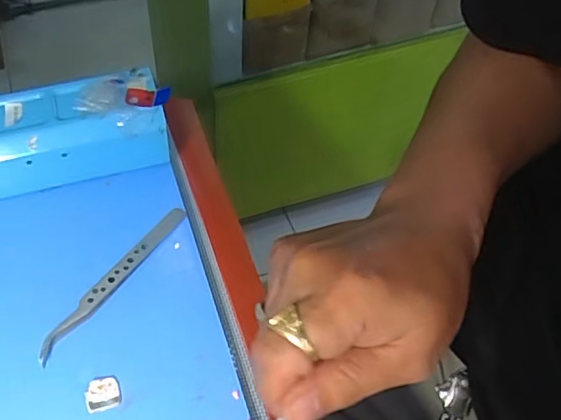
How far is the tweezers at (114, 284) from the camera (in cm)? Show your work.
Opposite edges: (181, 208), (39, 357)
True span across the line of sight ≈ 11.6 cm
Span in the image = √((181 − 39)² + (357 − 208)²) = 206 px
Focal length ≈ 550 px
Depth = focal length × true span / span in the image = 550 × 11.6 / 206 = 31.0 cm
